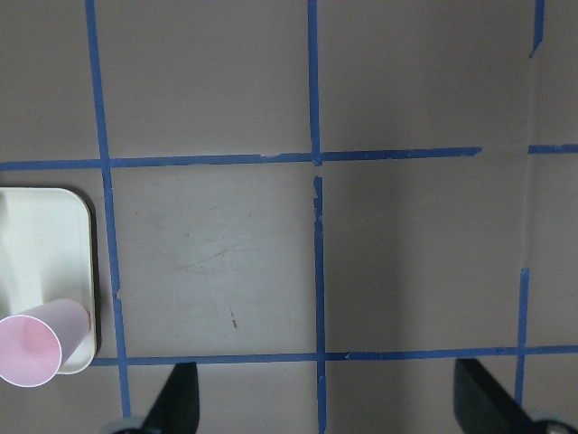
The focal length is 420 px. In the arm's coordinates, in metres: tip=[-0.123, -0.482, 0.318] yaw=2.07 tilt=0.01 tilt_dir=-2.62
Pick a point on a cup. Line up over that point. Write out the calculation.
Cup: at (41, 336)
Going straight down, the gripper lands at: (304, 239)
Gap right in the image ~ -0.304 m
Gap up in the image ~ -0.103 m
Image right, in the arm's axes = (cos(yaw), sin(yaw)) = (cos(2.07), sin(2.07)) = (-0.479, 0.878)
Image up, in the arm's axes = (-sin(yaw), cos(yaw)) = (-0.878, -0.479)
Move = gap right * image right + gap up * image up = -0.304 * (-0.479, 0.878) + (-0.103) * (-0.878, -0.479) = (0.236, -0.218) m
New position = tip + move = (-0.123, -0.482) + (0.236, -0.218) = (0.113, -0.700) m
Distance to move = sqrt(0.236**2 + (-0.218)**2) = 0.321 m
Lined up already (within 0.02 m)? 0.321 >= 0.02, so no
